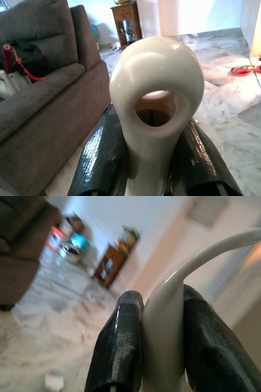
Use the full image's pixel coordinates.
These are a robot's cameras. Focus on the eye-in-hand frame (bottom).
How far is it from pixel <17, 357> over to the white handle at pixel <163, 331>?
113.7 cm
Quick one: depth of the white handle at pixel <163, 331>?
6.6 cm
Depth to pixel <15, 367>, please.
88.8 cm
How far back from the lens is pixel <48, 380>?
91.2 cm
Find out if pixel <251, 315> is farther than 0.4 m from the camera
yes
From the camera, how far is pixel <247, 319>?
87.4 cm
